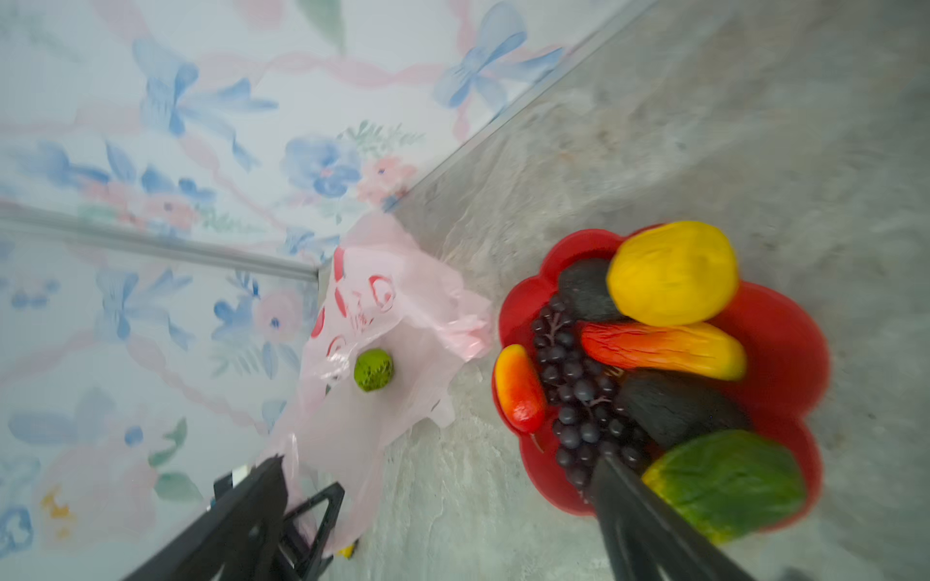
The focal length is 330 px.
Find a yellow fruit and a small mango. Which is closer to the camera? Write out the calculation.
Yellow fruit: at (673, 275), depth: about 21.7 cm
Small mango: at (518, 386), depth: about 32.4 cm
Depths: 21.7 < 32.4
Closer to the camera: yellow fruit
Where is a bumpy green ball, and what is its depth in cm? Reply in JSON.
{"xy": [376, 364], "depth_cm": 55.7}
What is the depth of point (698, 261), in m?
0.215
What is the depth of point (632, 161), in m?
0.342
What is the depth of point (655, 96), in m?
0.333
